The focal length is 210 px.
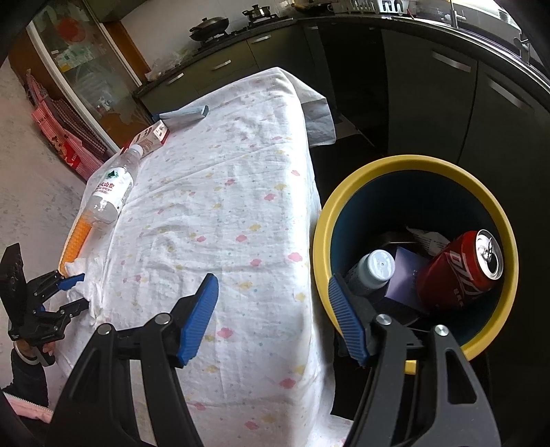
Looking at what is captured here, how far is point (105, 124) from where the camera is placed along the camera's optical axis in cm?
81.2

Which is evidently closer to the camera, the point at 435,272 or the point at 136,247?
the point at 435,272

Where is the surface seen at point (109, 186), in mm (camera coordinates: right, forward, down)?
(-242, 241, -57)

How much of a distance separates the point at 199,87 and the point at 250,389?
5.319ft

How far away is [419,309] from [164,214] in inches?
13.16

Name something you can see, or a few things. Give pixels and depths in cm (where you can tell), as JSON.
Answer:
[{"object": "red cola can", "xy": [457, 272]}, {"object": "small white bottle", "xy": [374, 268], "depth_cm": 21.6}, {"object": "towel", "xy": [94, 275], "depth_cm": 22.3}, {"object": "yellow-rimmed bin", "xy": [405, 165], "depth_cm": 20.8}]

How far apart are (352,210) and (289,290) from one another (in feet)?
0.456

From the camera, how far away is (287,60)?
3.731ft

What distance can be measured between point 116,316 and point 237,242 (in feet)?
0.555

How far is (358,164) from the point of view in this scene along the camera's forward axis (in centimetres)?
102.2

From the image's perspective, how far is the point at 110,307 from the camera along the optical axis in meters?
0.179

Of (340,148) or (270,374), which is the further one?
(340,148)

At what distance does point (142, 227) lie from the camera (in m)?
0.229

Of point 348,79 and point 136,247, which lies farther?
point 348,79

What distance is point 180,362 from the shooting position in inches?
2.32

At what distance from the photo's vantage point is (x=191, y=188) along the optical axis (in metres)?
0.229

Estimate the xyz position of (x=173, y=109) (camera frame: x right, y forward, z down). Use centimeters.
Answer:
(-74.3, 128.5, -86.8)

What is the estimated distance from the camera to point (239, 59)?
1.093m
